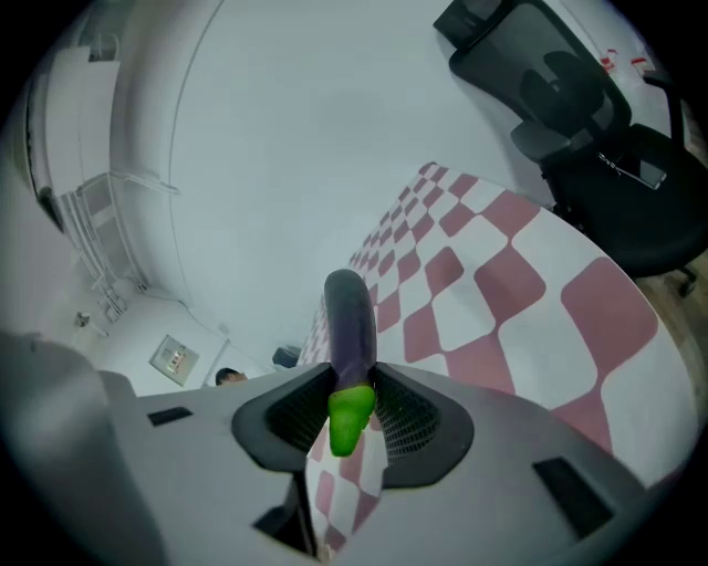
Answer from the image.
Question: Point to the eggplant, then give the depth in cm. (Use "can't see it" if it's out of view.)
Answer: (351,321), 10.6 centimetres

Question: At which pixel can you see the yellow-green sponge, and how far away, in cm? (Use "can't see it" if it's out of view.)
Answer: can't see it

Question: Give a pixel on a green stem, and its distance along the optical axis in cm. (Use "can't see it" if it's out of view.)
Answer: (351,418), 8.2 centimetres

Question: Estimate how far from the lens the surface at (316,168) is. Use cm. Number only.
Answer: 63.8

